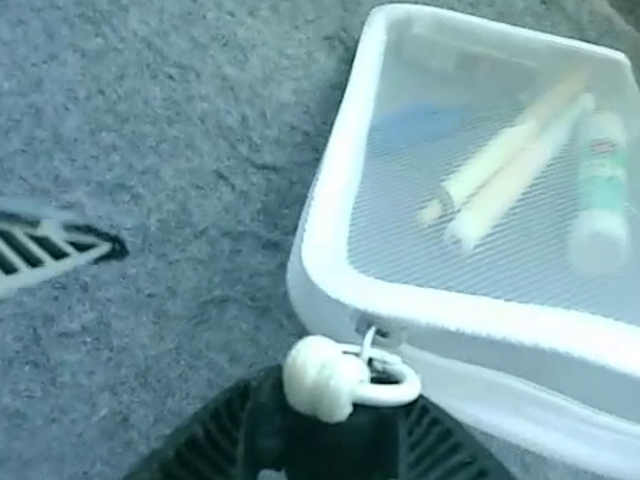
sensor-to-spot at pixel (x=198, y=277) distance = 256 mm.
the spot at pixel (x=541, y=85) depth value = 276 mm.
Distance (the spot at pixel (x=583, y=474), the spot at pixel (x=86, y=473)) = 184 mm.
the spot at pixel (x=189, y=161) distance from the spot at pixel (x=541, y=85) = 154 mm.
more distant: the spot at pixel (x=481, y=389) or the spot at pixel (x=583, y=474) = The spot at pixel (x=583, y=474).
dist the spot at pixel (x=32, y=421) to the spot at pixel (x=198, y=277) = 76 mm.
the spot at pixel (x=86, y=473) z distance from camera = 226 mm.
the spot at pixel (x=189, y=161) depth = 274 mm.
